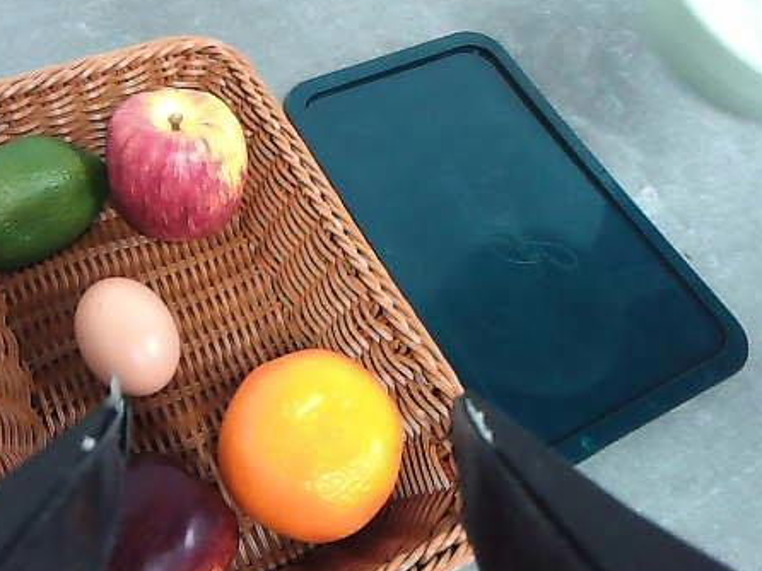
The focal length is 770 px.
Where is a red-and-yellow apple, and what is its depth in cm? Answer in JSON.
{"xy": [176, 144], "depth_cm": 36.3}
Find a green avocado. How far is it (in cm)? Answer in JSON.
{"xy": [28, 195], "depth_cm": 36.3}
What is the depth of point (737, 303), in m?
0.45
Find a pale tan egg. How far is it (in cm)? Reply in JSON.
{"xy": [127, 329], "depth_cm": 34.4}
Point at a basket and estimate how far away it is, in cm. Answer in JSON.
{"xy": [289, 277], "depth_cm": 39.8}
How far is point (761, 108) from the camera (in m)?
0.33
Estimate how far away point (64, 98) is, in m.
0.41
